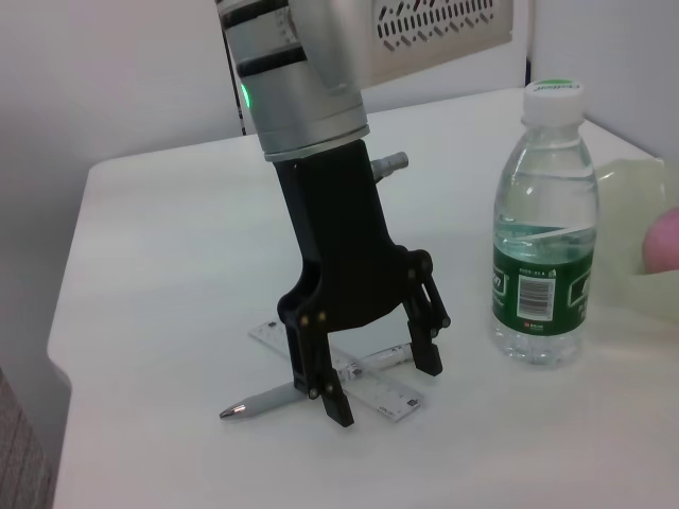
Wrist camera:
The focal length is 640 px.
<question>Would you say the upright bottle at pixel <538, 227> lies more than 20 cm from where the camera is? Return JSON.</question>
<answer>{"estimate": true}</answer>
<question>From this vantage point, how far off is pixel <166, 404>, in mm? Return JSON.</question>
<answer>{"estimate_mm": 423}</answer>
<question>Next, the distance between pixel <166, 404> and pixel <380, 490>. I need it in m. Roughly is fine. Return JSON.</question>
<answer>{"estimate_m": 0.16}</answer>
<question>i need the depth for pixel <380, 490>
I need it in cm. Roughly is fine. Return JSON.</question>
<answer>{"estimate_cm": 35}</answer>
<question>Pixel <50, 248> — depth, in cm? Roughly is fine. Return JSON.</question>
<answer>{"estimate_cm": 87}</answer>
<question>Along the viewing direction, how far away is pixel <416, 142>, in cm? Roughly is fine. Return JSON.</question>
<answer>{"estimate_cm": 78}</answer>
